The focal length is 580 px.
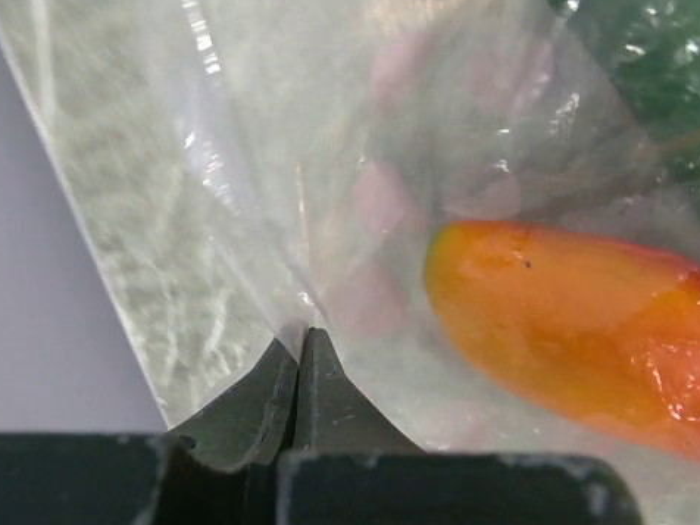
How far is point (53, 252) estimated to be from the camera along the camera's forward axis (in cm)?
26.5

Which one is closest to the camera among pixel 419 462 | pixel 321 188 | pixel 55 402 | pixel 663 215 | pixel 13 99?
pixel 419 462

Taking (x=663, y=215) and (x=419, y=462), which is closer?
(x=419, y=462)

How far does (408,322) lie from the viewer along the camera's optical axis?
220 millimetres

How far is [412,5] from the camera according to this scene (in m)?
0.181

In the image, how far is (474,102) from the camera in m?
0.182

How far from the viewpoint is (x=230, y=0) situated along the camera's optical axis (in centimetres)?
19.7

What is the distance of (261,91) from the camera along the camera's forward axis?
0.206 m

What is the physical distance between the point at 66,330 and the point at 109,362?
2.6 cm

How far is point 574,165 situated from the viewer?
6.93 inches

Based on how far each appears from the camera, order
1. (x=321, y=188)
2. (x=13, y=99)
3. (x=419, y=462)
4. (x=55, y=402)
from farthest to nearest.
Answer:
(x=55, y=402) → (x=13, y=99) → (x=321, y=188) → (x=419, y=462)

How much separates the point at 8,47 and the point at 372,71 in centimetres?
15.4

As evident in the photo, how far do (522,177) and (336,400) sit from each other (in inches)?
4.63

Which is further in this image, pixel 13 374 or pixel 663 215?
pixel 13 374

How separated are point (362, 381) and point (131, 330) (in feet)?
0.375

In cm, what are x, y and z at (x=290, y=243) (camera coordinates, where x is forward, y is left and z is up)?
(22.1, 2.3, 0.7)

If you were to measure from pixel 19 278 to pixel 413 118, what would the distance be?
192 millimetres

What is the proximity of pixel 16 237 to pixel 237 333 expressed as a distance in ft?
0.370

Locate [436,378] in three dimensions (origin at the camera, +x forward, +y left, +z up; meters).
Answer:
(0.225, -0.033, -0.045)

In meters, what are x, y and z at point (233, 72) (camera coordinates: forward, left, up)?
(0.207, 0.042, 0.068)

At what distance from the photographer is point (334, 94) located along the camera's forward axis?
7.85 inches

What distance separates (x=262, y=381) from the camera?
0.103m

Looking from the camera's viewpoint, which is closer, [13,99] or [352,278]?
[352,278]
